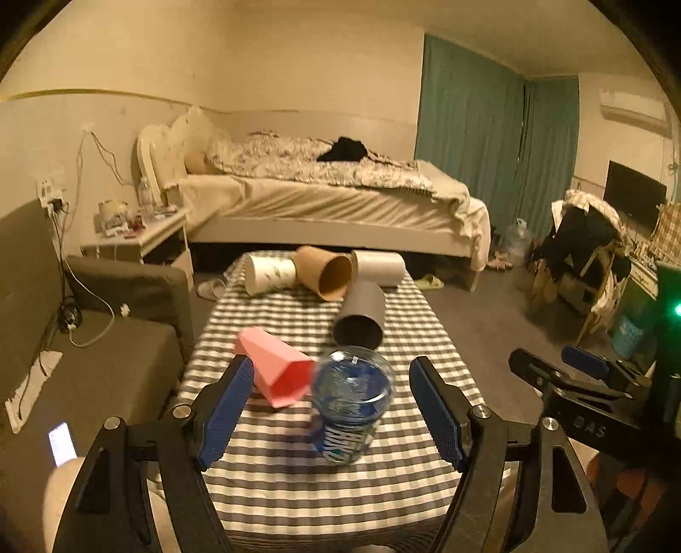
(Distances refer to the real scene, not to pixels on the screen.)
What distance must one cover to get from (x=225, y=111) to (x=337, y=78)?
4.004 ft

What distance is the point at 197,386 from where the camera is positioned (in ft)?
0.925

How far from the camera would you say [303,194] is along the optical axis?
128.0cm

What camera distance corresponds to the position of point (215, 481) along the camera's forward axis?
0.185 meters

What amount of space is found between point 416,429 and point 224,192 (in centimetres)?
137.9

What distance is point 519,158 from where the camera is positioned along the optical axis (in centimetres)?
250.9

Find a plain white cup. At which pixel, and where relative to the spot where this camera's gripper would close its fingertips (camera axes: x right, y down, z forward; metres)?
(379,268), offset (0.093, -0.078, 0.363)

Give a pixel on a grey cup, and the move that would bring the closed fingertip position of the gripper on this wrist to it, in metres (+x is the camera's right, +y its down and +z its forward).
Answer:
(361, 317), offset (0.042, 0.002, 0.231)

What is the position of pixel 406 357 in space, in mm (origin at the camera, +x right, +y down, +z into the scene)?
(110, 97, 366)

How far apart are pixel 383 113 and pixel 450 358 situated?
2790 millimetres

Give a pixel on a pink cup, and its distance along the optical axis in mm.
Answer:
[277, 372], 251 mm

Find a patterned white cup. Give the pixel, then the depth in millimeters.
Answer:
(268, 272), 442 millimeters

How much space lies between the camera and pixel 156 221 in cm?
94.5

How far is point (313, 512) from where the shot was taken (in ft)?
0.571

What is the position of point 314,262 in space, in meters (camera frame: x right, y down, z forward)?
(-0.029, -0.049, 0.446)

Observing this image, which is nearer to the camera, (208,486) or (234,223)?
(208,486)

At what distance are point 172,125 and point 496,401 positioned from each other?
2359 millimetres

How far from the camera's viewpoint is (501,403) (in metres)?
0.831

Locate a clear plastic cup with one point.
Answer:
(351, 402)

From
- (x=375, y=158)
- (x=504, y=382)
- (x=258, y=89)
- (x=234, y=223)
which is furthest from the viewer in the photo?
(x=258, y=89)

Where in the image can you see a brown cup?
[326,277]

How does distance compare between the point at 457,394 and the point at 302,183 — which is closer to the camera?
the point at 457,394

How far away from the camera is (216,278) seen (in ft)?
4.777
